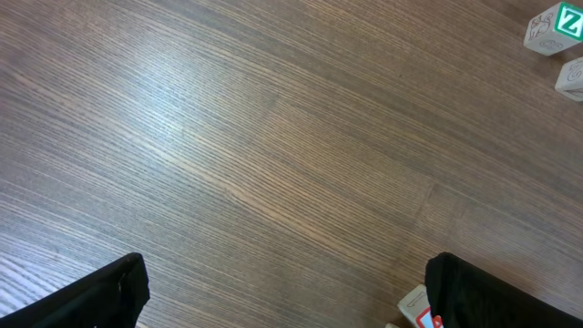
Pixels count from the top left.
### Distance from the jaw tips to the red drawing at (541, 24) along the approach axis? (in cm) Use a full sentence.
The along-axis distance from the fingertips to the red drawing at (541, 24) works out to 23.7 centimeters.

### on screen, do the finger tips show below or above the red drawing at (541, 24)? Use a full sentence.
The finger tips appear below the red drawing at (541, 24) in the picture.

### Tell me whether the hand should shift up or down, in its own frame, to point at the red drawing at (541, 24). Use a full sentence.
In the tool frame, the vertical direction toward the red drawing at (541, 24) is up.

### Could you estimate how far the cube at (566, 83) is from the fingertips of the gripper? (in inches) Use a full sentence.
Measured at the fingertips, my distance to the cube at (566, 83) is 13.4 inches.

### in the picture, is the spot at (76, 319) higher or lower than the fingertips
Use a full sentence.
In the picture, the spot at (76, 319) appears lower than the fingertips.

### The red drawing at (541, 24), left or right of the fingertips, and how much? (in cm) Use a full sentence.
The lateral shift required before the jaws line up with the red drawing at (541, 24) is 23.6 centimeters to the right.

